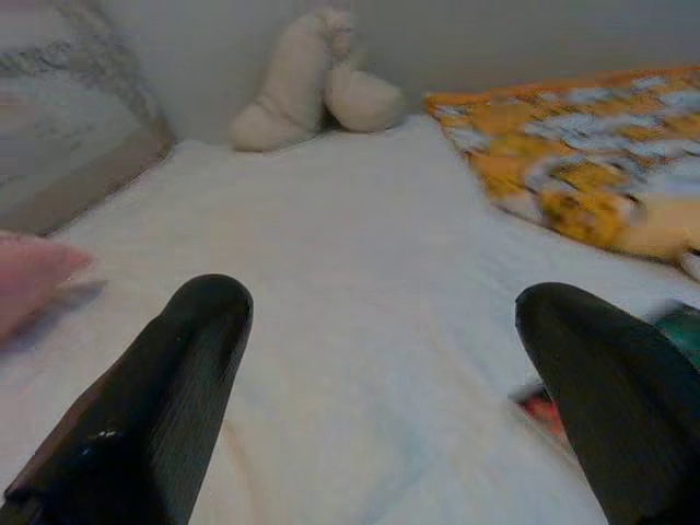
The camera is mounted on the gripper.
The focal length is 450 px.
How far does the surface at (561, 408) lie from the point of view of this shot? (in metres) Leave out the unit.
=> 0.089
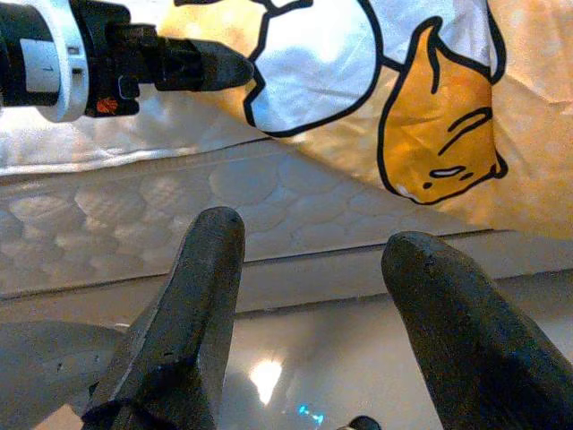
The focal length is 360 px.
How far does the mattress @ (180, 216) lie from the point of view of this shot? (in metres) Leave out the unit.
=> 0.387
